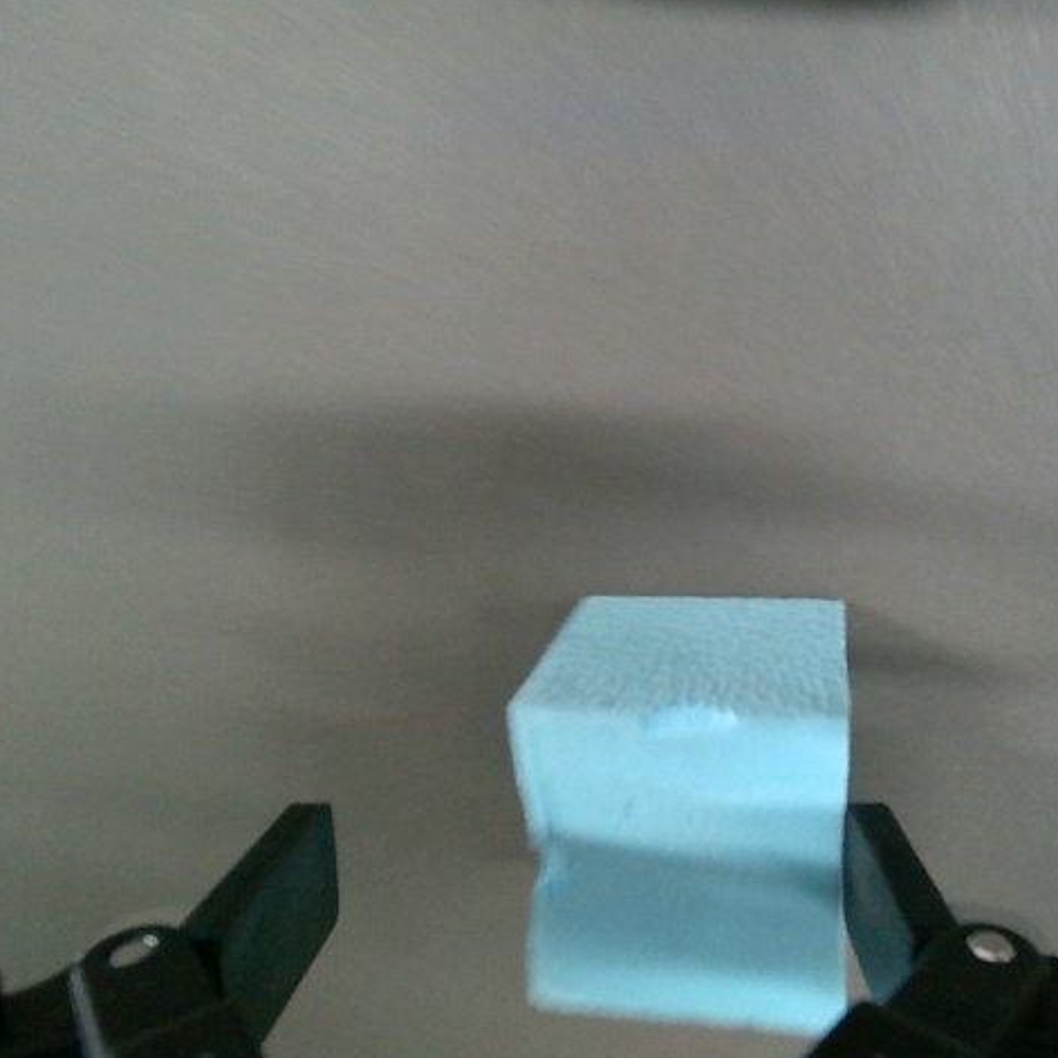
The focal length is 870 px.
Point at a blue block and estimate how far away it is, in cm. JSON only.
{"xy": [675, 725], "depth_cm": 13.9}
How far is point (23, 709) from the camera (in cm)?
23.3
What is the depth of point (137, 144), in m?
0.191
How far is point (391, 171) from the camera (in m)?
0.184
